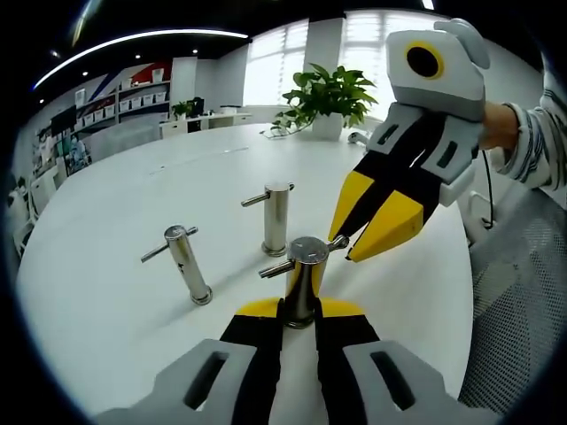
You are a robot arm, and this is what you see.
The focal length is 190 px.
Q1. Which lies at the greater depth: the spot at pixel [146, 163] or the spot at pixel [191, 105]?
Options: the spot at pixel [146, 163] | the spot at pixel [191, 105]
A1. the spot at pixel [191, 105]

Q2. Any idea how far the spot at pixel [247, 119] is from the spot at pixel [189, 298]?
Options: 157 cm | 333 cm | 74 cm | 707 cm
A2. 333 cm

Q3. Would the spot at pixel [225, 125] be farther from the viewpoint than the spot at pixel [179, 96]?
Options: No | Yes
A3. No

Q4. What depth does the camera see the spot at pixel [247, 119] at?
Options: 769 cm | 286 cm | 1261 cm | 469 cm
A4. 286 cm

